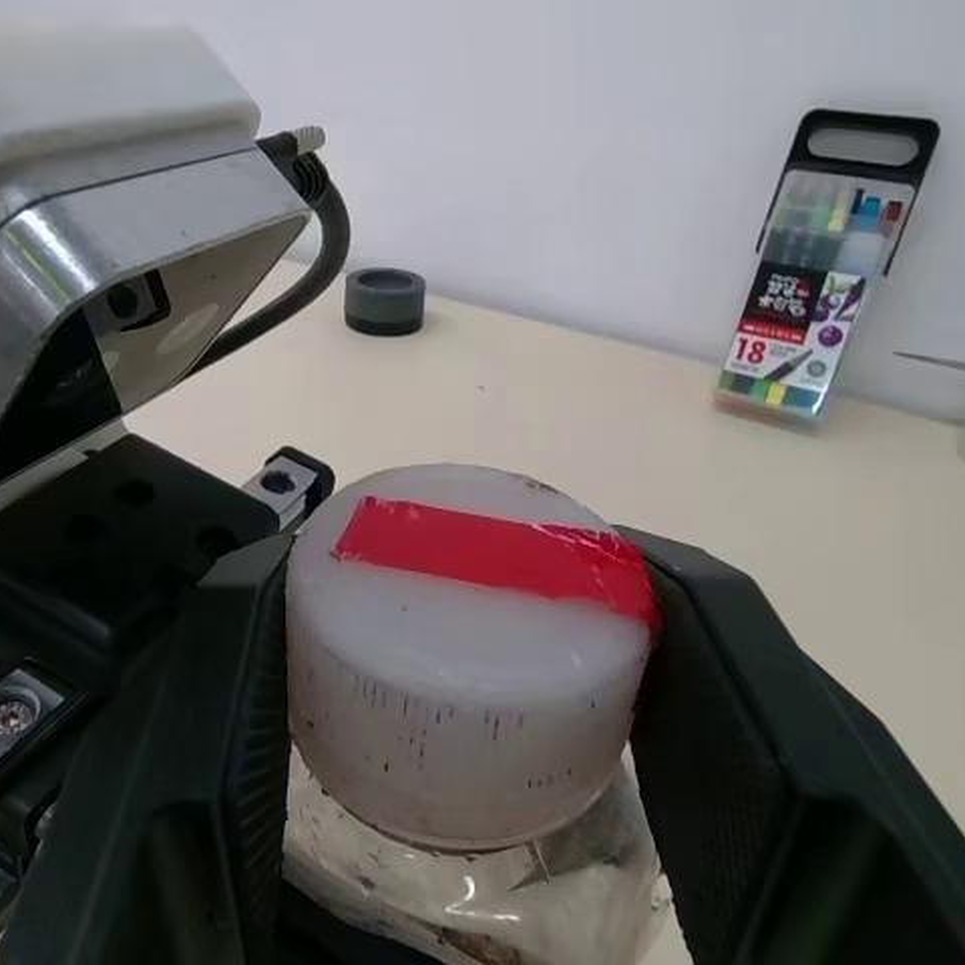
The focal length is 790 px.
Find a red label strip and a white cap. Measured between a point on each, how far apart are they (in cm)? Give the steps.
Red label strip: pixel (531, 557), depth ≈ 8.2 cm
White cap: pixel (465, 684), depth ≈ 7.1 cm
Difference across the image ≈ 1.3 cm
Depth difference = 8.2 - 7.1 = 1.1 cm
Total distance = √(difference across the image² + depth difference²) = √(1.3² + 1.1²) = 1.7 cm
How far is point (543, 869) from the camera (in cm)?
9.3
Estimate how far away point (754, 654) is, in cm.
7.0
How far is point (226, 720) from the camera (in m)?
0.064
